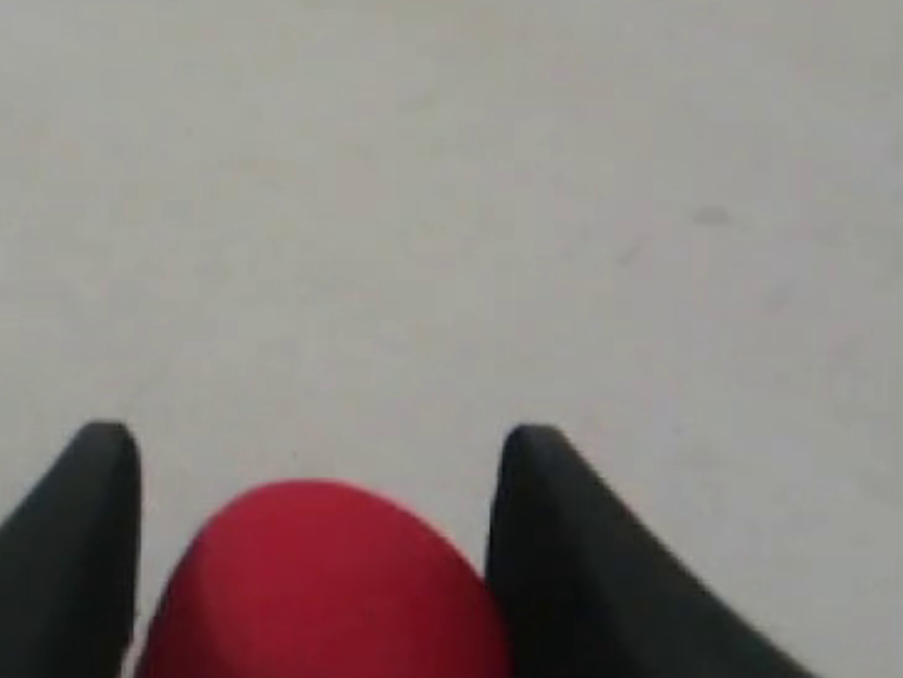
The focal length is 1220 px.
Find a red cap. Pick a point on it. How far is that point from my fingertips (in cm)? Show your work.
Where the fingertips would meet: pixel (327, 516), depth ~ 12.0 cm
Red cap: pixel (317, 649), depth ~ 9.8 cm
Ahead = object depth - fingertip depth = 9.8 - 12.0 = -2.2 cm
Right of the fingertips ~ -0.1 cm
Down from the fingertips ~ 0.5 cm
Total distance = sqrt(ahead**2 + right**2 + down**2) = sqrt((-2.2)**2 + (-0.1)**2 + 0.5**2) = 2.3 cm
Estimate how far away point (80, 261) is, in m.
0.348
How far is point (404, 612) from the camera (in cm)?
10.2
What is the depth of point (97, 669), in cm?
9.8
